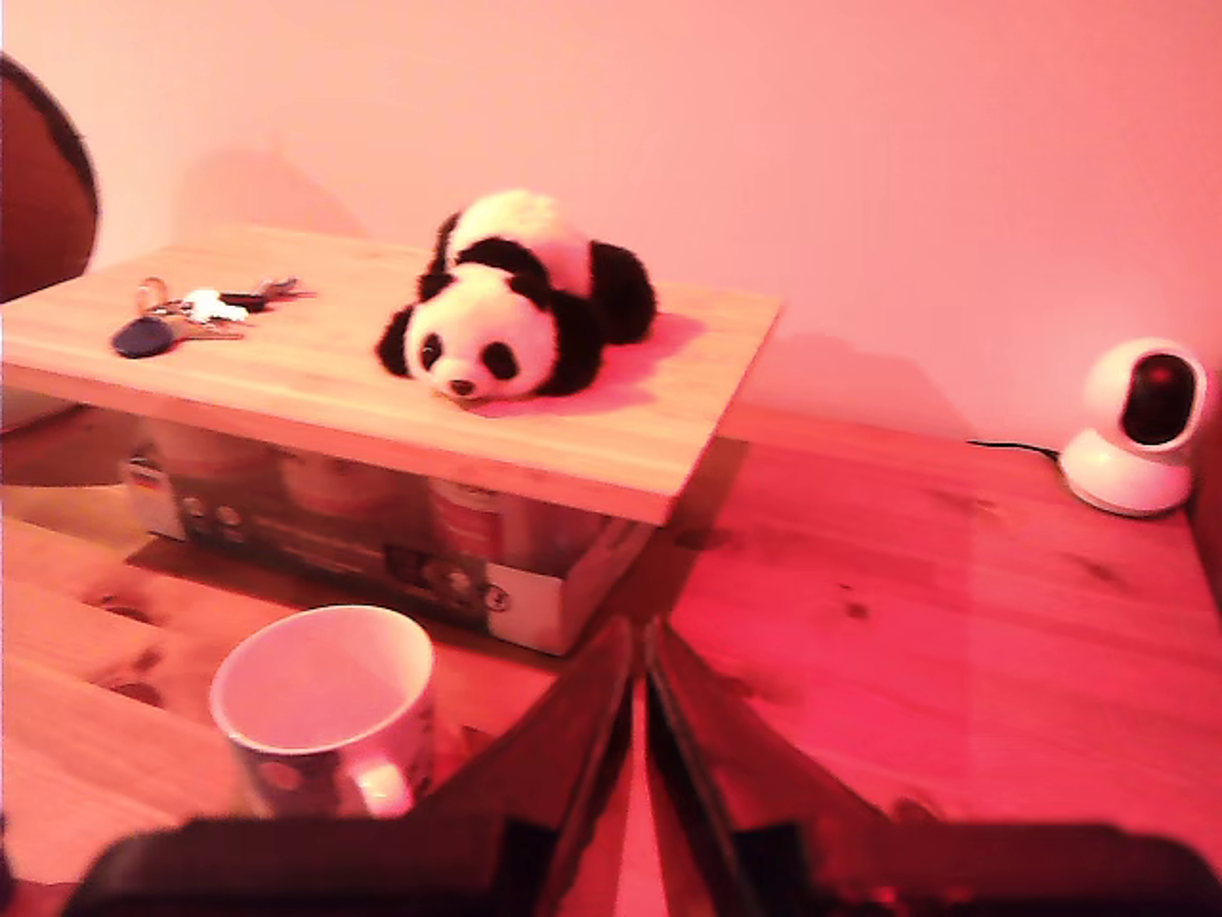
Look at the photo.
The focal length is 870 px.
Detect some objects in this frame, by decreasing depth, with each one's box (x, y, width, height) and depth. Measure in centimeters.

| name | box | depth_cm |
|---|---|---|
| brown round chair back | [0, 55, 99, 247] | 64.8 |
| white security camera | [1060, 338, 158, 178] | 59.9 |
| bunch of keys | [111, 277, 187, 82] | 50.7 |
| wooden board | [4, 227, 775, 296] | 46.7 |
| panda plush toy | [376, 189, 281, 216] | 43.5 |
| white mug | [210, 606, 225, 212] | 39.1 |

